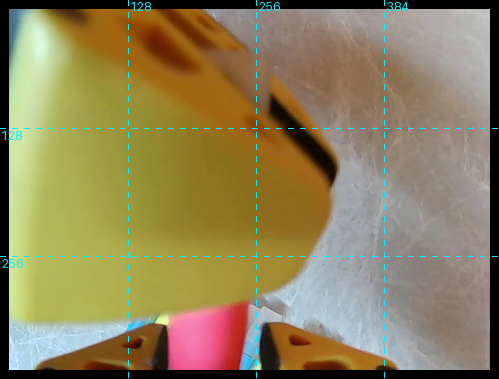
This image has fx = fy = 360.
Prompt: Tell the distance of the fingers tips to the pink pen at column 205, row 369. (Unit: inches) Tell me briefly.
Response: About 0.6 inches straight-line.

